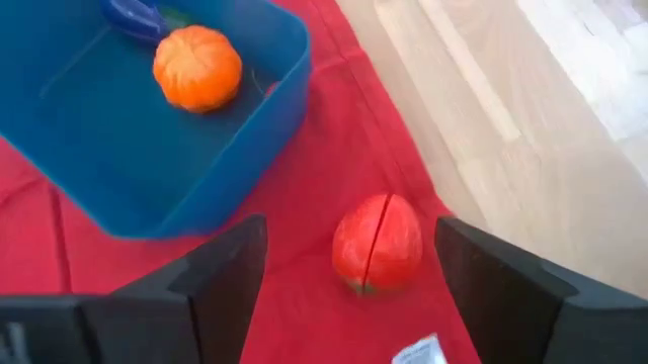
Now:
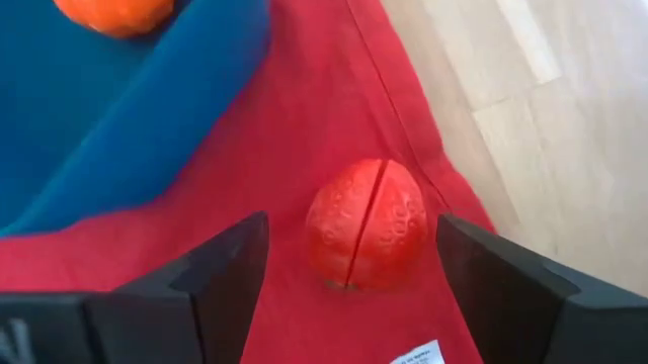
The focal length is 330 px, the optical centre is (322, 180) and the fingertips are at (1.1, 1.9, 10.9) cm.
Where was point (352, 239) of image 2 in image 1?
[366, 251]
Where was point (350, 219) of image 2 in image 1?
[363, 235]
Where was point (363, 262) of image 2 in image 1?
[375, 266]
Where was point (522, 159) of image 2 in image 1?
[497, 199]
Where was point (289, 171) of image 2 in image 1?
[317, 207]
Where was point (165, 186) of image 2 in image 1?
[227, 218]
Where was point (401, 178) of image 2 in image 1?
[402, 206]
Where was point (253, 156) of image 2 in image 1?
[291, 196]
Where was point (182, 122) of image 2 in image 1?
[249, 171]
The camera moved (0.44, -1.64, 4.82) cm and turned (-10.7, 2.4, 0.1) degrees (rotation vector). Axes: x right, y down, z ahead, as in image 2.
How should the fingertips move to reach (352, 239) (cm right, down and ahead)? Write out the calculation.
Match in image 1: (366, 251)
Lens distortion: small
Corrected for the turn = (366, 251) rotated by (10.7, -2.4, -0.1) degrees = (351, 188)
Parallax in y = 188 - 239 = -51 px
Pixels from centre = 188 - 180 = 8 px
Depth = (focal length * move down - pixels from centre * move ahead) / parallax = (330 * (-1.64) - 8 * 4.82) / (-51) = (-541.2 - 38.56) / (-51) = -579.76 / (-51) = 11.4 cm
Right of the camera = (x - centre x) * depth / focal length = (352 - 322) * 11.4 / 330 = 1.0 cm
Down from the camera = (y - centre y) * depth / focal length = (239 - 180) * 11.4 / 330 = 2.0 cm
From the fingertips = (right, down, depth) - fingertips = (1.0, 2.0, 11.4) - (1.1, 1.9, 10.9) = (-0.1, 0.1, 0.5) cm
Would closing now pinch that exact spot? yes
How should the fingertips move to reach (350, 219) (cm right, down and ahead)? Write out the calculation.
Match in image 1: (363, 235)
Lens distortion: small
Corrected for the turn = (363, 235) rotated by (10.7, -2.4, -0.1) degrees = (349, 173)
Parallax in y = 173 - 219 = -46 px
Pixels from centre = 173 - 180 = -7 px
Depth = (focal length * move down - pixels from centre * move ahead) / parallax = (330 * (-1.64) - (-7) * 4.82) / (-46) = (-541.2 - (-33.74)) / (-46) = -507.46 / (-46) = 11.0 cm
Right of the camera = (x - centre x) * depth / focal length = (350 - 322) * 11.0 / 330 = 0.9 cm
Down from the camera = (y - centre y) * depth / focal length = (219 - 180) * 11.0 / 330 = 1.3 cm
From the fingertips = (right, down, depth) - fingertips = (0.9, 1.3, 11.0) - (1.1, 1.9, 10.9) = (-0.2, -0.6, 0.1) cm
Would closing now pinch that exact spot? yes
